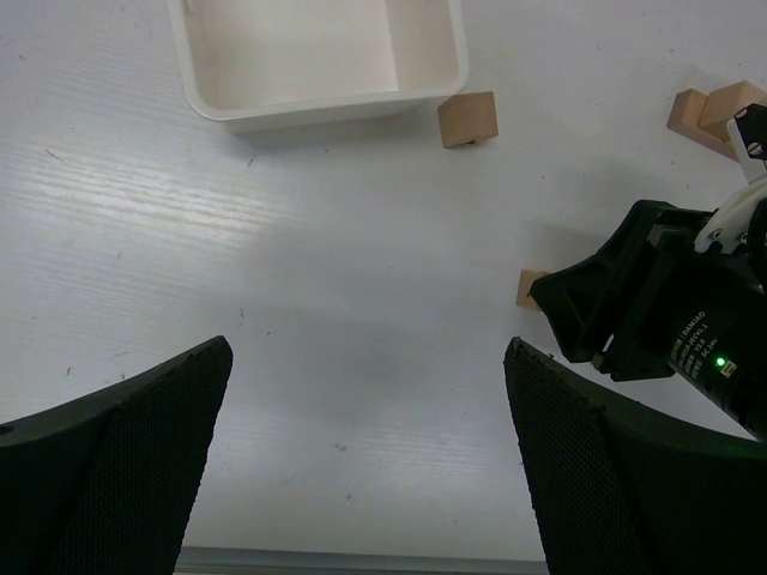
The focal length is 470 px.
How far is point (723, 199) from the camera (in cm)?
41.1
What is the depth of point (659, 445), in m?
0.067
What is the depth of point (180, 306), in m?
0.309
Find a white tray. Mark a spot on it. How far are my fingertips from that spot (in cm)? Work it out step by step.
Where the fingertips would meet: at (364, 344), depth ≈ 14.9 cm
White tray: at (318, 110), depth ≈ 24.1 cm
Ahead = object depth − fingertip depth = 24.1 − 14.9 = 9.2 cm
Right of the fingertips ≈ -2.8 cm
Down from the fingertips ≈ -11.0 cm
Straight-line distance = √(ahead² + right² + down²) = √(9.2² + (-2.8)² + (-11.0)²) = 14.6 cm
